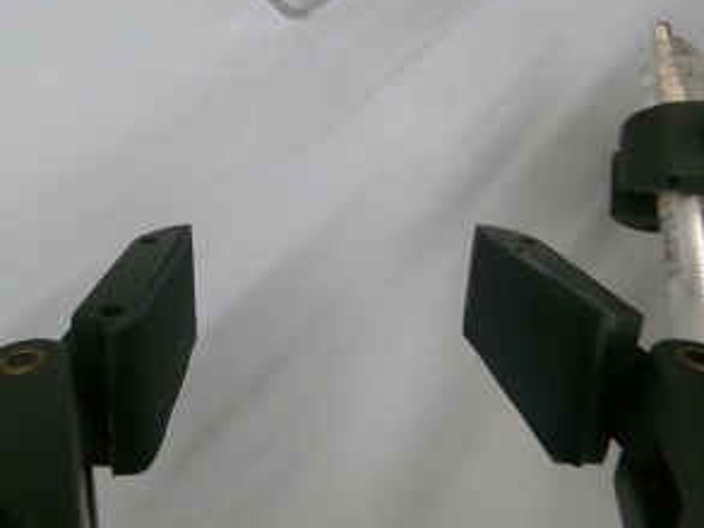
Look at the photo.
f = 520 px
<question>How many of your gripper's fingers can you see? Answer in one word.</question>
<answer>Two</answer>
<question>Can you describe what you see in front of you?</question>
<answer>I see a pale, mostly bare surface with soft shadows across it, and my dark gripper fingers are apart with nothing between them. On the right, a slender pale object with printed markings passes through a black part. At the top edge, a small curved bit of something shiny or clear is just in view.</answer>
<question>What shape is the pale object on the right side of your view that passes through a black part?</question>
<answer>It is long and thin, like a rod or tube.</answer>
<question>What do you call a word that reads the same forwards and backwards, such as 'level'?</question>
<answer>It is called a palindrome.</answer>
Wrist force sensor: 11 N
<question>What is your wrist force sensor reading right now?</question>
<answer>My wrist force sensor reads 11 N.</answer>
<question>Depth of pixel (407, 42) minus depth of pixel (573, 416), in mm? Return JSON.</question>
<answer>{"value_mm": 135}</answer>
